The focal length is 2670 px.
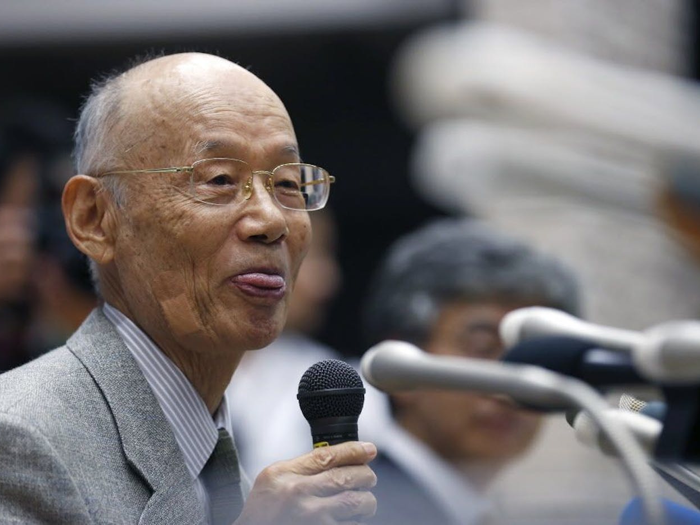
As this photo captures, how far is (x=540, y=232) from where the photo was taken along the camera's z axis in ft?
50.9

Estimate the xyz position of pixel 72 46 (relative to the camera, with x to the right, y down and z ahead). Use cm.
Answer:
(-207, -161, 1991)

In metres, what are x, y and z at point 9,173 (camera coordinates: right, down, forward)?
(-1.29, -0.34, 10.15)

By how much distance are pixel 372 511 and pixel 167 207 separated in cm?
116

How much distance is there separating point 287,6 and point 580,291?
9404 millimetres

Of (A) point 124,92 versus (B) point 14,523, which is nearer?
(B) point 14,523

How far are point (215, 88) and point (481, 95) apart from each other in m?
7.46

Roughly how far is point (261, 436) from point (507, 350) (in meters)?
6.23

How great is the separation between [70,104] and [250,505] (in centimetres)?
1600

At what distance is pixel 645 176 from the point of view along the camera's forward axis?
48.1 ft

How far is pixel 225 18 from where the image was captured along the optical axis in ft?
63.0

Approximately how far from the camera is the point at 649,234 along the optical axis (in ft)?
52.9

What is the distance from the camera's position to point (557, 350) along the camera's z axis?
4.55 meters

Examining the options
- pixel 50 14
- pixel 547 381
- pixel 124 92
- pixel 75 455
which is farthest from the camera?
pixel 50 14

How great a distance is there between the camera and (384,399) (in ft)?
36.5

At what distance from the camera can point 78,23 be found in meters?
19.6

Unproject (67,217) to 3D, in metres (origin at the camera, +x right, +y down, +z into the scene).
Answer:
(-0.64, -0.10, 6.08)

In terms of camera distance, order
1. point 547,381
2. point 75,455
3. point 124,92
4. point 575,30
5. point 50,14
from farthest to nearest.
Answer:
point 50,14, point 575,30, point 124,92, point 75,455, point 547,381

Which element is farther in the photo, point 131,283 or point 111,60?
point 111,60

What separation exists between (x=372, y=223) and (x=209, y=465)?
14999 mm

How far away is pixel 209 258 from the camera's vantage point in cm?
577

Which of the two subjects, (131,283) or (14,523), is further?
(131,283)

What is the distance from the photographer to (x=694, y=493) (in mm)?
4685
